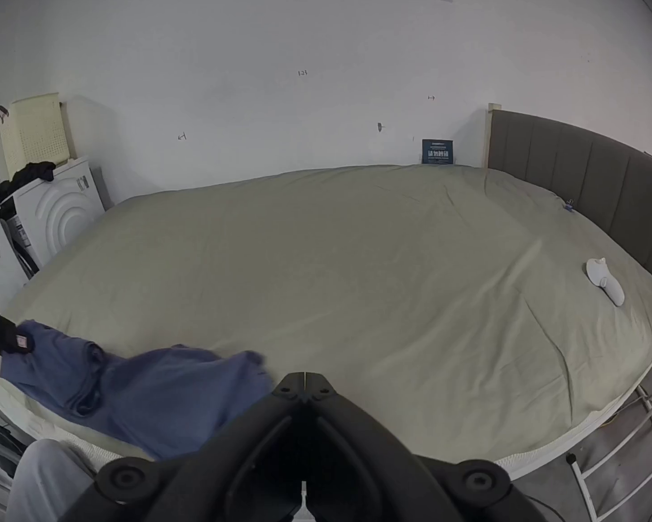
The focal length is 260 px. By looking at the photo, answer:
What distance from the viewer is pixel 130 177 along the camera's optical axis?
3.718 feet

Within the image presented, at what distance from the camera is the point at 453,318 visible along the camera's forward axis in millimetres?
346

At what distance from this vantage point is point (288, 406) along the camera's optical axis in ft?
0.251

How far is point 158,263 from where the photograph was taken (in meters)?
0.523

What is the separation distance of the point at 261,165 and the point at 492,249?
1.071 metres

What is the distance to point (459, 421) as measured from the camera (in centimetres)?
22.1

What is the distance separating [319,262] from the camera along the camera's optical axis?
485mm

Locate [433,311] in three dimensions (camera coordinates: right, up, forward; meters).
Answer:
(0.164, -0.075, 0.363)

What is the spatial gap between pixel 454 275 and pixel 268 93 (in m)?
1.096

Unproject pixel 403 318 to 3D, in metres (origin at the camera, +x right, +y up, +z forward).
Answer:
(0.113, -0.083, 0.356)

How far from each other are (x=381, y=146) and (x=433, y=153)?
11.38 inches

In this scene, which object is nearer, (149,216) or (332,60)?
(149,216)

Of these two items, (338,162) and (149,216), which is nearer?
(149,216)

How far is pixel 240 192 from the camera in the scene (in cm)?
92.4

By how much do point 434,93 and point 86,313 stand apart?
1.542 metres

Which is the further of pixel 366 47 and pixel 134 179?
pixel 134 179

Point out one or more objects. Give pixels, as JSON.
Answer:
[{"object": "grey headboard", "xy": [603, 181]}]

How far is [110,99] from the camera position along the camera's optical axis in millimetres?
868
